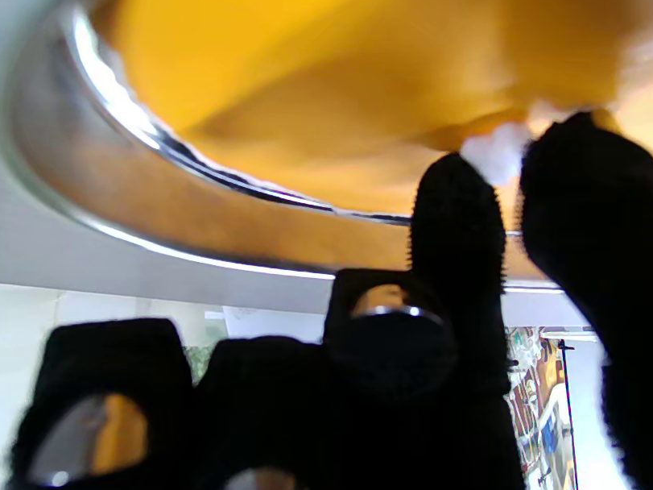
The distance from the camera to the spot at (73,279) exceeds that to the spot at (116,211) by 22.0 cm.
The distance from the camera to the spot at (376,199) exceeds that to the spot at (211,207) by 2.6 cm.
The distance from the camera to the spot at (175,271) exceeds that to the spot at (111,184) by 20.8 cm.
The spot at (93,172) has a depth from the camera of 7.1 cm.
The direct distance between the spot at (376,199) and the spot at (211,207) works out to 4.9 cm.
